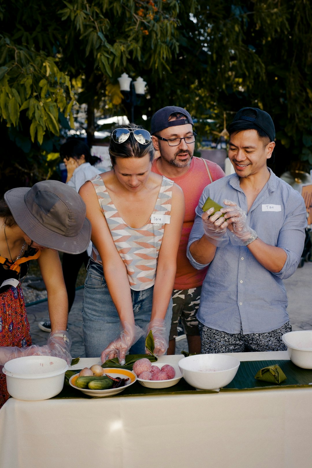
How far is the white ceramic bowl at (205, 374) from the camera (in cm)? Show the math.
Opposite edges: (178, 364), (239, 364)
Real size ≈ 22.0 cm
Size in the image = 239 − 178 = 61 px
Focal length ≈ 450 px
Distance from the camera = focal length × real size ÷ size in the image = 450 × 22.0 ÷ 61 = 162.3 cm
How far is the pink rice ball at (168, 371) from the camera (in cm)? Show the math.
Opposite edges: (163, 365), (173, 377)
Real size ≈ 5.9 cm
Size in the image = √((173 − 163)² + (377 − 365)²) = 16 px
Distance from the camera = focal length × real size ÷ size in the image = 450 × 5.9 ÷ 16 = 165.9 cm
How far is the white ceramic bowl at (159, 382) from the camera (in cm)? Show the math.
Opposite edges: (137, 378), (181, 378)
Real size ≈ 16.1 cm
Size in the image = 181 − 137 = 44 px
Distance from the camera = focal length × real size ÷ size in the image = 450 × 16.1 ÷ 44 = 164.7 cm
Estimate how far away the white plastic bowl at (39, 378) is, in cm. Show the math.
Opposite edges: (2, 369), (67, 369)
Real size ≈ 22.3 cm
Size in the image = 67 − 2 = 65 px
Distance from the camera = focal length × real size ÷ size in the image = 450 × 22.3 ÷ 65 = 154.4 cm
